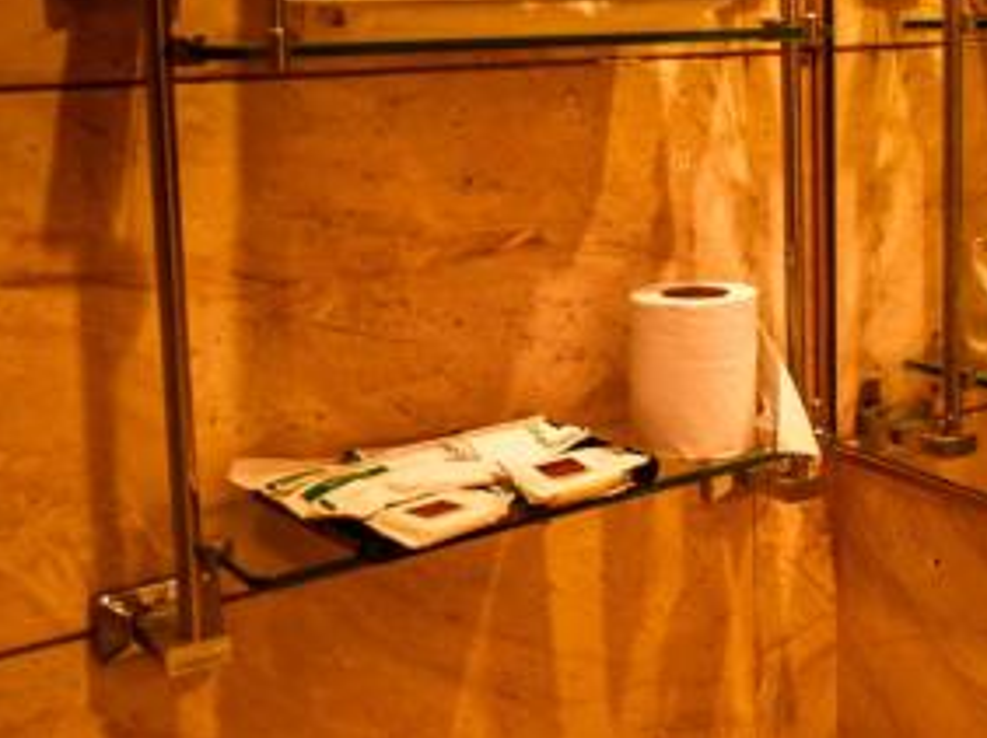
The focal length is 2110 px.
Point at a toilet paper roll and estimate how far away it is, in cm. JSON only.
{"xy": [694, 369], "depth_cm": 116.4}
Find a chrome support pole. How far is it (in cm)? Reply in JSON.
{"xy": [176, 334], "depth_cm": 100.0}
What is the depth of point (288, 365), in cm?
112.2
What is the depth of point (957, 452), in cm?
130.4
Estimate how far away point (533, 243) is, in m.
1.21
